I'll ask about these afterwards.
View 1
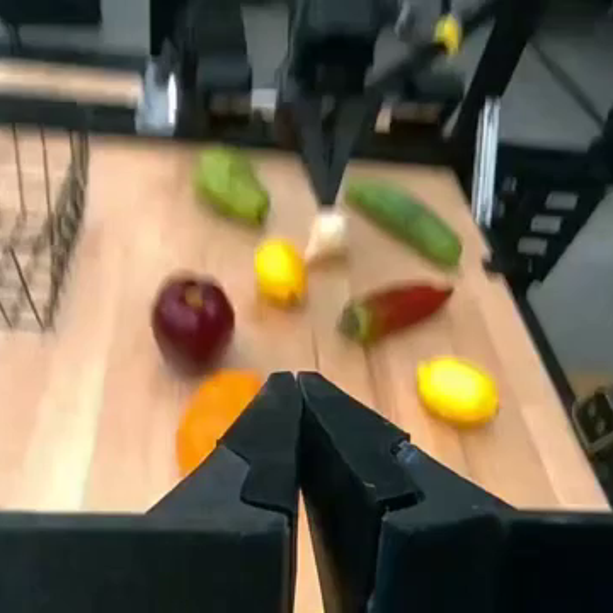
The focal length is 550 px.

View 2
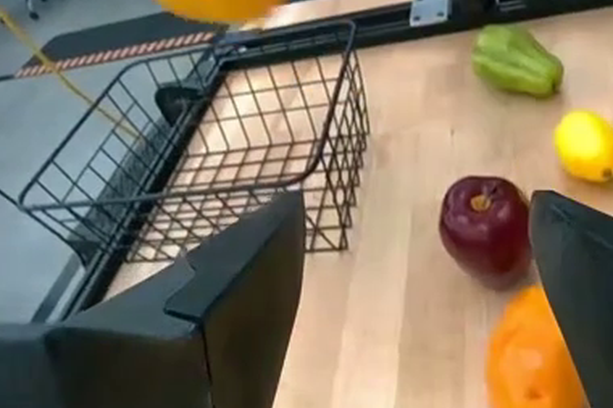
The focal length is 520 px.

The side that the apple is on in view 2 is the right.
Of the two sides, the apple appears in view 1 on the left.
